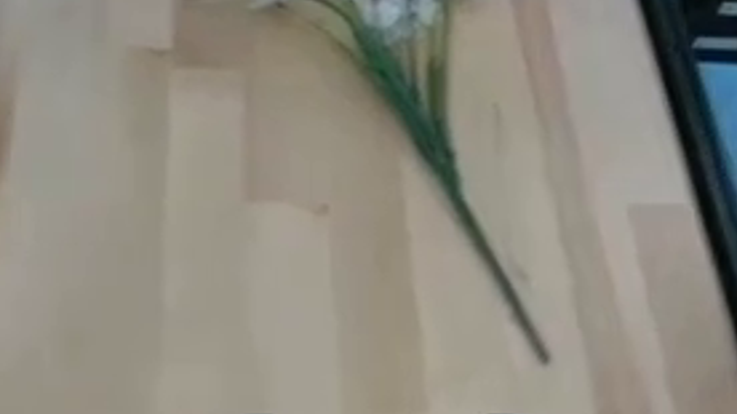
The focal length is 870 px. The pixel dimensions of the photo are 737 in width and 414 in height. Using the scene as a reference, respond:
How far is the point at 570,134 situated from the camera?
0.591 metres

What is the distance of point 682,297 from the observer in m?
0.539

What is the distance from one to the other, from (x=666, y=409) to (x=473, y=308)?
12.0cm

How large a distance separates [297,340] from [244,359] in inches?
1.25

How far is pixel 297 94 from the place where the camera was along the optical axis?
0.564 metres

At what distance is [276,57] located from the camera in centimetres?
57.7

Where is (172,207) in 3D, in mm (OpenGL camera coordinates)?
(-115, 0, -501)

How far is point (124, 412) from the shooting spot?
42.8cm

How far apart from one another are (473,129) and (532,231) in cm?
8.0

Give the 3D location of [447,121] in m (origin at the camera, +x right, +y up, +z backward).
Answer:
(0.049, 0.054, -0.577)

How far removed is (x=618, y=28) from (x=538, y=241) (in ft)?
0.662

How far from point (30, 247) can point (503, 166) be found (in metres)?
0.293

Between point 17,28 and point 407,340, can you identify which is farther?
point 17,28

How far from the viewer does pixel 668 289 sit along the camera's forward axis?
1.771 feet

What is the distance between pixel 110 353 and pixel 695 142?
40.3cm

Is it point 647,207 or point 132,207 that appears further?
point 647,207

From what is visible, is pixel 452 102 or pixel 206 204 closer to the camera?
pixel 206 204

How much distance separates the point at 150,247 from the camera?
484 mm

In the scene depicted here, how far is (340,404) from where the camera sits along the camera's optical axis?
0.455 meters

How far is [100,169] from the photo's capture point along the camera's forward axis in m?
0.505

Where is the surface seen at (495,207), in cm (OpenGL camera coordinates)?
(7.6, -0.1, -54.7)
